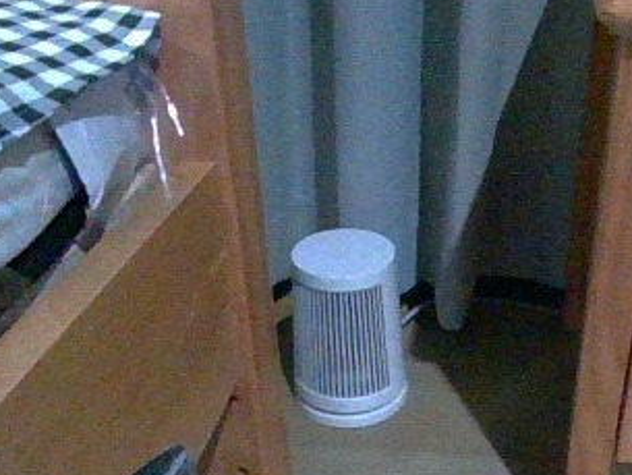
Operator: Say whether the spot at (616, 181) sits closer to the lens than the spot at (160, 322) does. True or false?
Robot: false
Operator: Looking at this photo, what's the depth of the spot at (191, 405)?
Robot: 48.6 cm
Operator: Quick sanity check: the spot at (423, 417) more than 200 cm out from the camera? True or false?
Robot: false
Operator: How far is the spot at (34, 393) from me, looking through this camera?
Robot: 33.3 cm
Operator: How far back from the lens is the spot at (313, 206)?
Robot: 98.6 cm
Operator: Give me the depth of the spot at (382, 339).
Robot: 88.9 cm
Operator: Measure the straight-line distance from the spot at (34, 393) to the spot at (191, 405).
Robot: 16.2 cm
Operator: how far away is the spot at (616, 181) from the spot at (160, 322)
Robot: 31.2 cm
